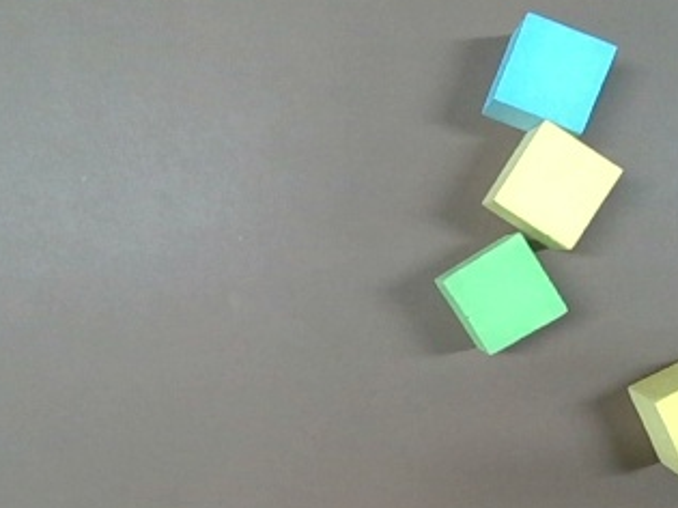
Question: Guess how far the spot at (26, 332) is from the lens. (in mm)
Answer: About 612 millimeters.

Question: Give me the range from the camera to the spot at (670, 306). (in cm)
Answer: About 59.7 centimeters.

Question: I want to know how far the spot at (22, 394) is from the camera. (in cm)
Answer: About 61.2 centimeters.

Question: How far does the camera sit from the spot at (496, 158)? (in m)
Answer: About 0.602 meters.

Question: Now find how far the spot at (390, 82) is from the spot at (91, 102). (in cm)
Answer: About 21.2 centimeters.

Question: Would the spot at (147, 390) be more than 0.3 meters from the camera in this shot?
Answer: Yes.

